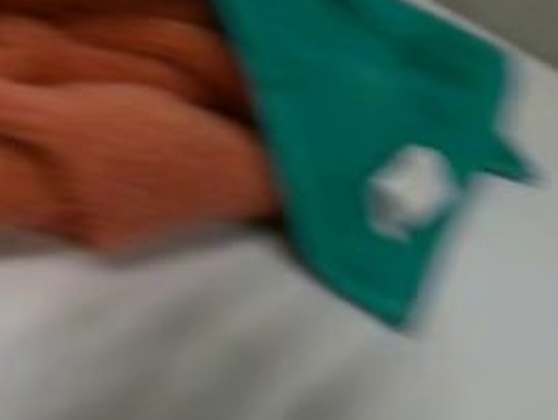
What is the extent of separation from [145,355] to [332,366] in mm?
55

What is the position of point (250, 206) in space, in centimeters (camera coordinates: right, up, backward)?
(-1.0, 0.1, -27.2)

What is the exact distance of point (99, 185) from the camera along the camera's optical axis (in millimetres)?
229

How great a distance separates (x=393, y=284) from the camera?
0.954 feet

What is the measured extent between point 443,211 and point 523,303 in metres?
0.052

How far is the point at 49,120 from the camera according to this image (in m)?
0.225

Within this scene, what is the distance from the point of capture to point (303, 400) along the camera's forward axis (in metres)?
0.233

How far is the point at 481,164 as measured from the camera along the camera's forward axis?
1.287 feet

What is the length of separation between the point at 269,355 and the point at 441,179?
14.4 centimetres

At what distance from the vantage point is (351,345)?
0.828 feet

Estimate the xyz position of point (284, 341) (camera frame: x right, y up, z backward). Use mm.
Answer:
(1, -38, -243)

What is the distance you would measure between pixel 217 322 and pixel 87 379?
1.75 inches

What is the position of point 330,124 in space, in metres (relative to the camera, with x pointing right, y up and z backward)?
(0.017, 0.030, -0.300)

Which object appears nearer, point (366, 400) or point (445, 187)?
point (366, 400)

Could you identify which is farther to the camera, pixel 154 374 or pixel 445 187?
pixel 445 187

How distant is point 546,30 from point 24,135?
58.8cm

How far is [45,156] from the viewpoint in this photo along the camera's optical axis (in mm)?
225

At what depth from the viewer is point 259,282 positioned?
25.5 cm

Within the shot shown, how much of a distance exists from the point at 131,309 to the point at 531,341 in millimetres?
136

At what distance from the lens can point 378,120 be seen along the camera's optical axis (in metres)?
0.324
